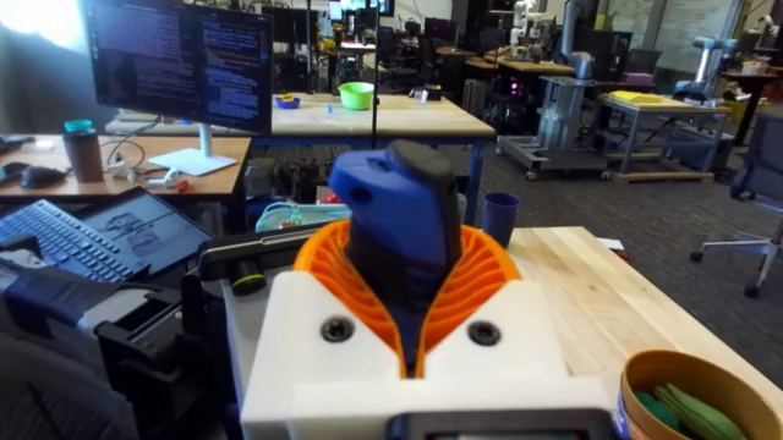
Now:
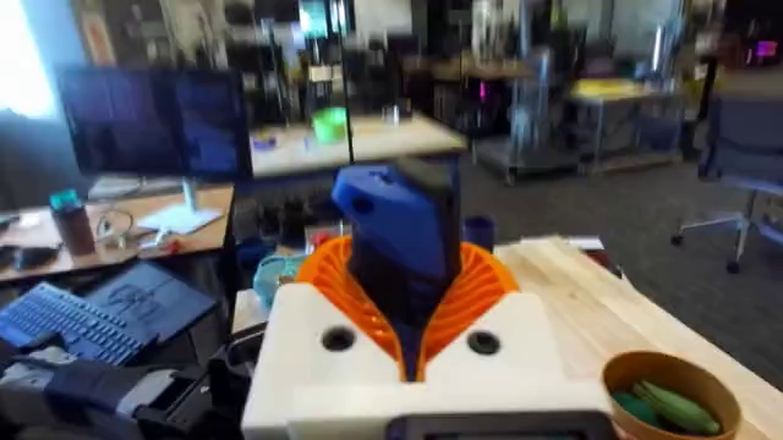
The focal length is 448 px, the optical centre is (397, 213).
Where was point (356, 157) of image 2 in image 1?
[379, 129]
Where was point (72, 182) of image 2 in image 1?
[90, 113]
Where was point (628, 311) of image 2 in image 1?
[650, 310]
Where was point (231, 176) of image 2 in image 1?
[250, 127]
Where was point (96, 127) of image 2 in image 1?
[118, 58]
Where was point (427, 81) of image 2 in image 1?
[460, 67]
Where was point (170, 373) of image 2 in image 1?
[145, 293]
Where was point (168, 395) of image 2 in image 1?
[137, 315]
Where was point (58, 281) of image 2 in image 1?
[59, 203]
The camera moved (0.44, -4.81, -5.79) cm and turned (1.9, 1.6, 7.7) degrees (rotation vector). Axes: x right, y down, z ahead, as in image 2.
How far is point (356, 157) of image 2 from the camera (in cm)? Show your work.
In image 1: (379, 129)
Lens distortion: small
Without the rotation = (379, 129) rotated by (-1.9, -1.6, -7.7) degrees = (357, 148)
Parallax in y = 148 - 157 = -9 px, too small to triangulate
Estimated depth: about 230.0 cm
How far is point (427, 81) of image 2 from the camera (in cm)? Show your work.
In image 1: (460, 67)
Lens distortion: small
Without the rotation = (460, 67) rotated by (-1.9, -1.6, -7.7) degrees = (428, 77)
Parallax in y = 77 - 81 = -4 px, too small to triangulate
Estimated depth: about 491.9 cm
